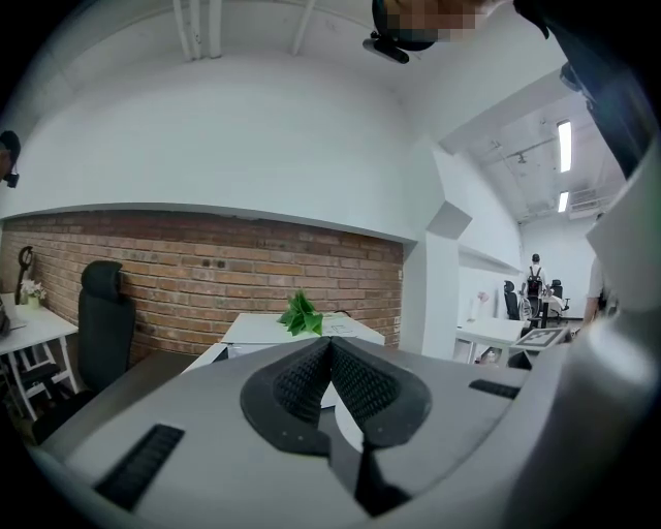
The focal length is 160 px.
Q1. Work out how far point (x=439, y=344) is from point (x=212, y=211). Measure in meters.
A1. 1.476

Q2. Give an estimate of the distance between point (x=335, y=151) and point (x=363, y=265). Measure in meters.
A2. 0.667

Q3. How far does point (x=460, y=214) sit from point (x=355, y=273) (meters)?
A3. 0.822

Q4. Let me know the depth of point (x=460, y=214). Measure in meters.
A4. 0.841

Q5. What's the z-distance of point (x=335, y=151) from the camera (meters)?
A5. 0.752

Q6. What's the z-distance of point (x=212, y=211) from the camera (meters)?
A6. 0.552

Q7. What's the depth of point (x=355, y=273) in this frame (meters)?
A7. 0.877

